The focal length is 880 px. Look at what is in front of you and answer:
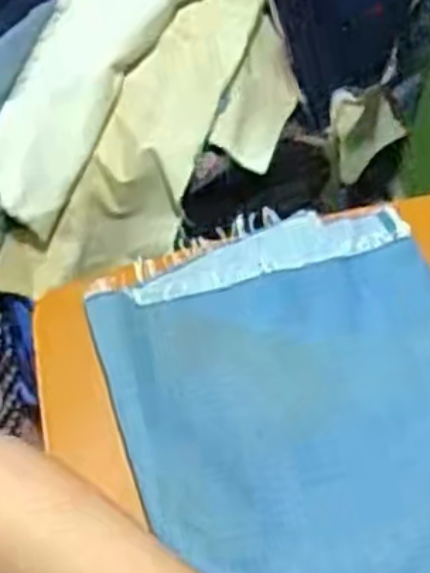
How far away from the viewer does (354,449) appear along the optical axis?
24.41 inches

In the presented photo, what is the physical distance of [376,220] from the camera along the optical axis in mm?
701

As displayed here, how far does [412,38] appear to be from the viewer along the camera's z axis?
3.645 ft

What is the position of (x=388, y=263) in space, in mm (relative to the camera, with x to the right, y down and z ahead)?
(128, -15, 676)

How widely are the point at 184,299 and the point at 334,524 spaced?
0.20m

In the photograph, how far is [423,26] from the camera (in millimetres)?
1132

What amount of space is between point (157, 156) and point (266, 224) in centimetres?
18.8

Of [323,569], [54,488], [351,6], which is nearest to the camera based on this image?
[54,488]

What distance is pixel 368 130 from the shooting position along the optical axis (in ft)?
3.94

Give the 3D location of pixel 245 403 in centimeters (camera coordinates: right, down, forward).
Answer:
(2.2, 8.5, 63.7)

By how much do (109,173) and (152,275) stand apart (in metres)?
0.21

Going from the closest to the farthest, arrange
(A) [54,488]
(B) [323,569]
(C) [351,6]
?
1. (A) [54,488]
2. (B) [323,569]
3. (C) [351,6]

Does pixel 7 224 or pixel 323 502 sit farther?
pixel 7 224

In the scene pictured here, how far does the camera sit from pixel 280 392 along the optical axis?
64.1 centimetres

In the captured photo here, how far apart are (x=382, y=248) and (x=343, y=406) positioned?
128mm

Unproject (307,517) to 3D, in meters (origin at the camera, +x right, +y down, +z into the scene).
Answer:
(0.064, 0.160, 0.604)

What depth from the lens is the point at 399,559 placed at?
0.59m

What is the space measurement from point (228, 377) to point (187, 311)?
6.0cm

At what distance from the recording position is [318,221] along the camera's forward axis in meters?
0.70

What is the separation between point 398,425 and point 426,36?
2.207 ft

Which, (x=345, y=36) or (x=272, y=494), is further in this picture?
(x=345, y=36)

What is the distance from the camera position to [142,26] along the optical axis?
0.83 meters
